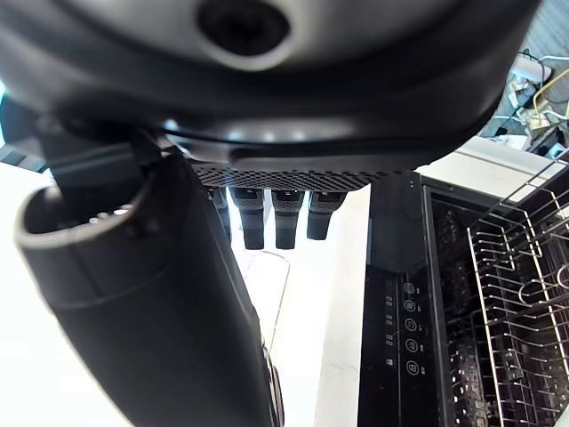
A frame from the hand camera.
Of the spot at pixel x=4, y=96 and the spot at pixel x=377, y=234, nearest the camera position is the spot at pixel x=4, y=96.
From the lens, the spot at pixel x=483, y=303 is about thirty-nine centimetres away.
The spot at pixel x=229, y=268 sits seven centimetres from the camera.
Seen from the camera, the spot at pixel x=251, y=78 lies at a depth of four centimetres.
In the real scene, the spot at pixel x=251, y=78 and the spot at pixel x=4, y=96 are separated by four centimetres, point to point.
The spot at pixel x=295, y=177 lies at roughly eight centimetres from the camera.
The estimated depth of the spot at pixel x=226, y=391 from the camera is seven centimetres.
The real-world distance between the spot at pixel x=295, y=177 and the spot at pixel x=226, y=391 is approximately six centimetres.
